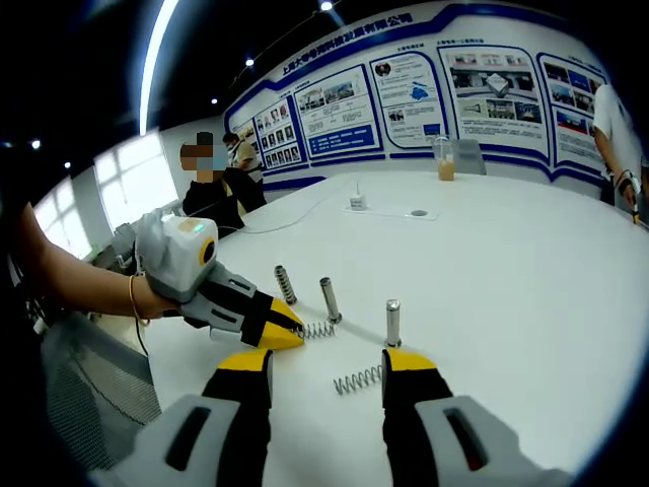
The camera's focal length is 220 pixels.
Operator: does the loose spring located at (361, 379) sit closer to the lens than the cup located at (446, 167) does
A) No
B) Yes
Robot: B
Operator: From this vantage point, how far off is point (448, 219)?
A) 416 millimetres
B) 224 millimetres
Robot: A
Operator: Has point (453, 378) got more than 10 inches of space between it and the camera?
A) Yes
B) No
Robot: B
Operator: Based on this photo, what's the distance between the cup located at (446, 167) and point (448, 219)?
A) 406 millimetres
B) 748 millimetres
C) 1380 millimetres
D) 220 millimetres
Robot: A
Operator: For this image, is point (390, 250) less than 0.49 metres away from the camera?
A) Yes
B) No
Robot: A
